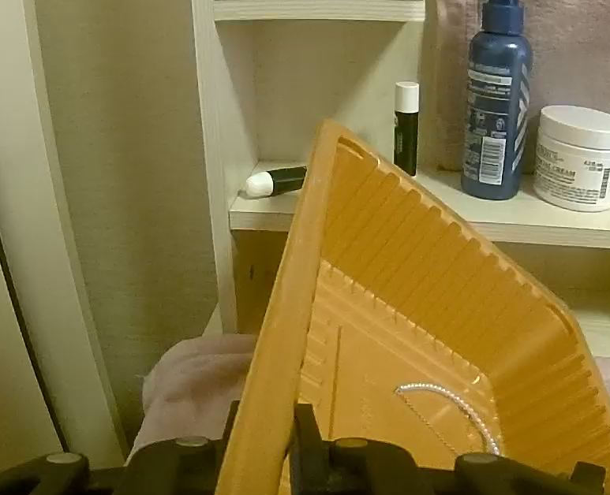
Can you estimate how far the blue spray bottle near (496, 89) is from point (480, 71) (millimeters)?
My estimate is 15mm.
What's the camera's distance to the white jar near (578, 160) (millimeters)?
Roughly 340mm from the viewpoint.
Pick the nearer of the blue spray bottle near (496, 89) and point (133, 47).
Should be the blue spray bottle near (496, 89).
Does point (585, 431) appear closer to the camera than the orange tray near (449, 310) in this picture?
Yes.
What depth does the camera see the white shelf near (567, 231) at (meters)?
I'd estimate 0.34m.
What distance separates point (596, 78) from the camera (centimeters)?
I'd say 36cm.
